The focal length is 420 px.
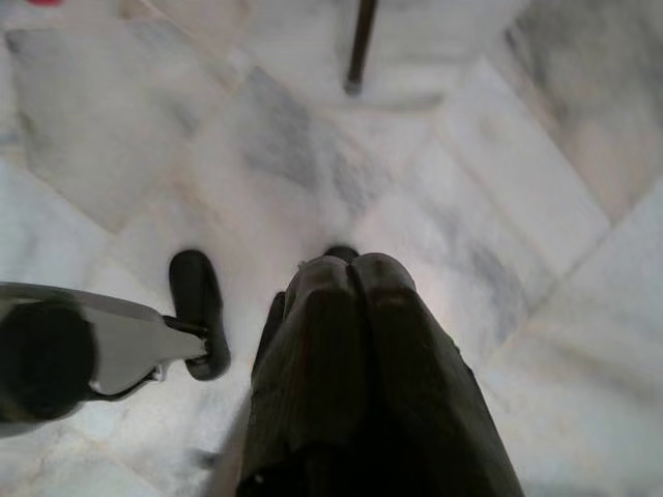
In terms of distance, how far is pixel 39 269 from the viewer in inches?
24.35

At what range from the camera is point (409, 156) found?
0.598m

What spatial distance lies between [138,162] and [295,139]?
0.756 feet

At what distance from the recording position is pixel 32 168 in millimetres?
606

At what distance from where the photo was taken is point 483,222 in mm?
604

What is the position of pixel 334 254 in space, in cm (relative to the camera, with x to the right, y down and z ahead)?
(0.7, 1.7, 60.1)

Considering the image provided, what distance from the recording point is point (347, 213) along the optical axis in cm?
60.4

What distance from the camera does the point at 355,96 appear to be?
1.936ft

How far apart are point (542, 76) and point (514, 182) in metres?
0.154

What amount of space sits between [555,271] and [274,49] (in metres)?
0.518

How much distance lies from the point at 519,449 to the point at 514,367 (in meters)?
0.127

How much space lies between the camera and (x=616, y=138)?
1.944 feet

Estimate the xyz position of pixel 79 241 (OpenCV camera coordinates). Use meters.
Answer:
(-0.368, -0.001, 0.613)

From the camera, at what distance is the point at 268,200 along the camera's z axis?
0.605 meters

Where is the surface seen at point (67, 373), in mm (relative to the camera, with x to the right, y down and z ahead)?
(-191, 96, 304)

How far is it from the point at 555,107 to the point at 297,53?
37.5 cm

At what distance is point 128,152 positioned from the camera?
23.66 inches

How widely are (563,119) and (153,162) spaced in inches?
23.29
